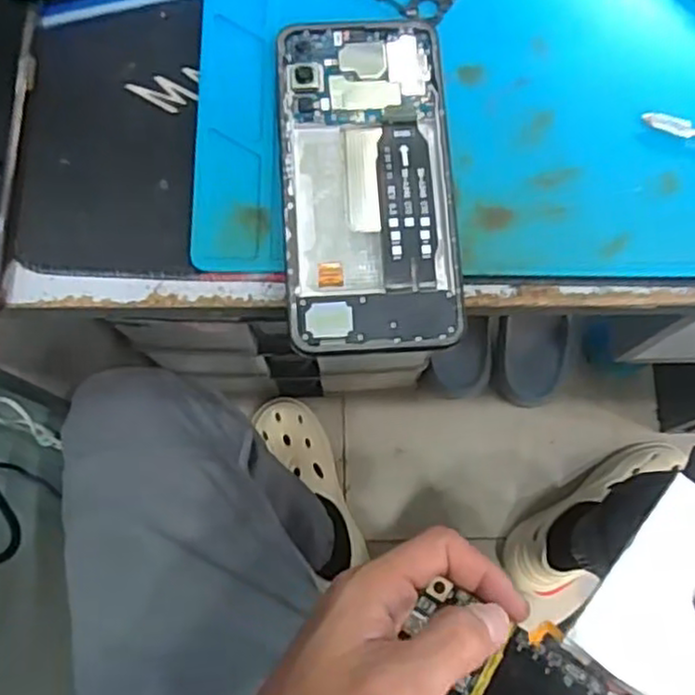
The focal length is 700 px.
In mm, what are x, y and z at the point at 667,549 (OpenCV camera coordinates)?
(118, 74, 248)

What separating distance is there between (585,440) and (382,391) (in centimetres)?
30.9

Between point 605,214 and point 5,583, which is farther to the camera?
point 5,583

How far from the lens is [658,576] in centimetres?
24.9

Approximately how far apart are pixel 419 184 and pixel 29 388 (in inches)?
16.51

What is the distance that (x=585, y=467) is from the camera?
1.012 m

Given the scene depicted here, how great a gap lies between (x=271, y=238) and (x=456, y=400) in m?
0.713

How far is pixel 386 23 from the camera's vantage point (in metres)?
0.345

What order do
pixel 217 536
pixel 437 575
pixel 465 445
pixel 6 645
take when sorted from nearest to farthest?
pixel 437 575
pixel 217 536
pixel 6 645
pixel 465 445

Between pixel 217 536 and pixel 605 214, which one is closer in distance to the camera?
pixel 605 214

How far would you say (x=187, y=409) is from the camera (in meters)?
0.546

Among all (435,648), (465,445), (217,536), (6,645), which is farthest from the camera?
(465,445)

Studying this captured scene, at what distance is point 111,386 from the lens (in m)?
0.553

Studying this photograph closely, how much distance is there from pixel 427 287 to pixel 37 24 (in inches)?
8.70

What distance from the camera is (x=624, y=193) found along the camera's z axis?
0.330 m

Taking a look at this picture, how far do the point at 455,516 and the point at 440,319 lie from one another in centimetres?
72.8

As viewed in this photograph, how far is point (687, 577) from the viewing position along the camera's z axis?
0.806ft

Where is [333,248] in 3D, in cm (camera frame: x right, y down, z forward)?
(-0.6, -4.4, 32.1)

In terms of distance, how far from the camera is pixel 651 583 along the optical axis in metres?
0.249

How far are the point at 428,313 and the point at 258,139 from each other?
0.115 metres

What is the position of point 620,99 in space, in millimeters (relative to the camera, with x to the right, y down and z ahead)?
(131, -119, 340)

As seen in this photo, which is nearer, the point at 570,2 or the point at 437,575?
the point at 437,575

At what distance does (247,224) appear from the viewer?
0.327 m
